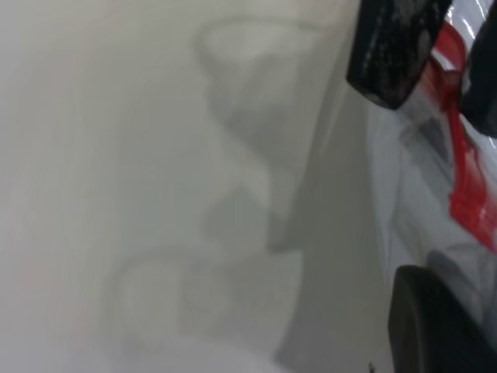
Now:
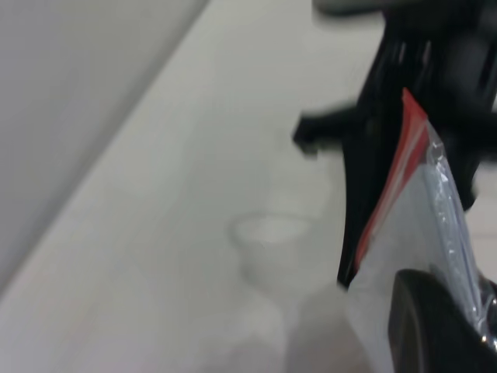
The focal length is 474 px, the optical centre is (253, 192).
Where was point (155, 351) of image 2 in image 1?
[79, 174]
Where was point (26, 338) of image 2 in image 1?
out of view
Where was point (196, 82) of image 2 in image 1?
out of view
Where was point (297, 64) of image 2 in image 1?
out of view
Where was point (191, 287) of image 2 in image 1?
[127, 87]
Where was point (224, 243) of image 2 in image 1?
[173, 26]
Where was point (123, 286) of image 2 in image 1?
[28, 90]
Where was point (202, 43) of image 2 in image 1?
out of view
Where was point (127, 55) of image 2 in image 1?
out of view
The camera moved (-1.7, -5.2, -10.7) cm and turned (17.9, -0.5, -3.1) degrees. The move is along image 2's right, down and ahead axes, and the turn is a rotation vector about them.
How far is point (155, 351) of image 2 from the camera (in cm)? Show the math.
Same point in image 1: (79, 174)
Lens distortion: small
Corrected for the turn = (79, 174) rotated by (-17.9, 0.5, 3.1) degrees = (75, 315)
Shift in x = 75 - 155 = -80 px
Pixels from centre = 75 - 253 = -178 px
Depth = (focal length · move right - pixels from centre · move ahead) / shift = (474 · (-1.7) - (-178) · (-10.7)) / (-80) = (-805.8 - 1904.6) / (-80) = -2710.4 / (-80) = 33.9 cm
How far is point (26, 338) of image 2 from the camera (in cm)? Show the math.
Same point in image 1: out of view, so can't triangulate
Depth ≈ 33.4 cm
